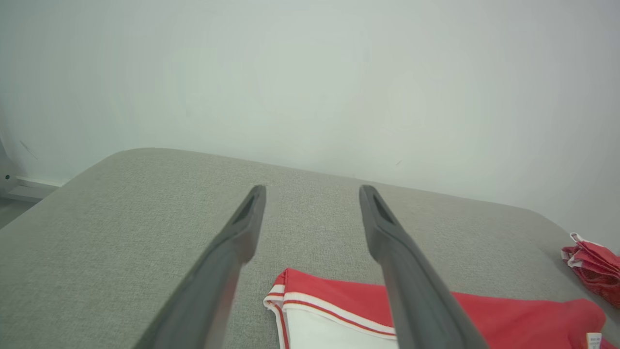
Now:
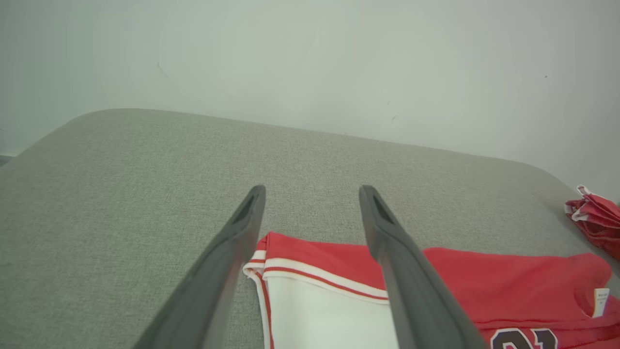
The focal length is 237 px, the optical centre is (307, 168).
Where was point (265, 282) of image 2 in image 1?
[284, 313]
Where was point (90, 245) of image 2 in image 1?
[131, 273]
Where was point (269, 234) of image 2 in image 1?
[287, 270]
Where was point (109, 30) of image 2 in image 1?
[148, 79]
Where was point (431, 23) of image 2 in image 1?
[429, 81]
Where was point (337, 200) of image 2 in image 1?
[346, 241]
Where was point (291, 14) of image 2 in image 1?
[307, 72]
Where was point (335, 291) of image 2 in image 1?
[345, 324]
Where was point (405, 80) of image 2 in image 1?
[407, 129]
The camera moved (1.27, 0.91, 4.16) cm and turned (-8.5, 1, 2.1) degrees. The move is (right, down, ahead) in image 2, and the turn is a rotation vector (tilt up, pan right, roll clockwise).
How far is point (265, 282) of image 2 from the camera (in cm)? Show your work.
In image 1: (284, 313)
Lens distortion: small
Without the rotation = (284, 313) rotated by (8.5, -1, -2.1) degrees = (286, 269)
Disparity in x = 286 - 265 = 21 px
Pixels from centre = 286 - 307 = -21 px
Depth = (focal length · move right - pixels from centre · move ahead) / disparity = (237 · 1.27 - (-21) · 4.16) / 21 = (300.99 - (-87.36)) / 21 = 388.35 / 21 = 18.5 cm
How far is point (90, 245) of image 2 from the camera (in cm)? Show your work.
In image 1: (131, 273)
Lens distortion: too large to triangulate
Depth by eye ≈ 19.7 cm
